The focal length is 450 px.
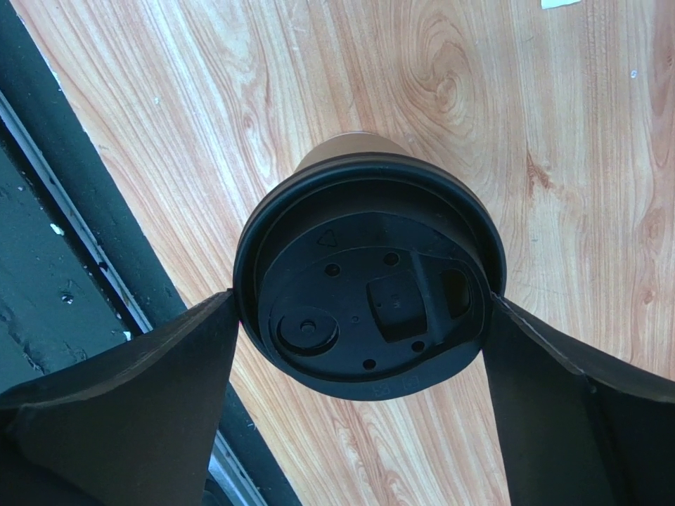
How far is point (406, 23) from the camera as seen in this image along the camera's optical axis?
0.192 metres

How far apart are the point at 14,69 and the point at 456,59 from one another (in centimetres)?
19.8

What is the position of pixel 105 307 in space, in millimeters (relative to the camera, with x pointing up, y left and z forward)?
(-31, 132, 263)

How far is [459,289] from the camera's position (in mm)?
130

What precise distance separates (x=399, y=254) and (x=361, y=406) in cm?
20.8

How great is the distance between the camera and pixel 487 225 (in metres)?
0.134

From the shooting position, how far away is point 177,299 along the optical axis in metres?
0.267

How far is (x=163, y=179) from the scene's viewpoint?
22.7 centimetres

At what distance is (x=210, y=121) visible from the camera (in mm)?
213

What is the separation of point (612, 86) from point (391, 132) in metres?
0.104

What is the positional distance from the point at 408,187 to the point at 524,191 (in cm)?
12.8

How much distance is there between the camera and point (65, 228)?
242 millimetres

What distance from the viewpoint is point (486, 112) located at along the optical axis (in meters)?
0.209

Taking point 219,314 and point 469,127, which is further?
point 469,127

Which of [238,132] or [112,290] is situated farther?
[112,290]

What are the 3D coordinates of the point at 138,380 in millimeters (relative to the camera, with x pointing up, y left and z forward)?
(-24, 37, 86)
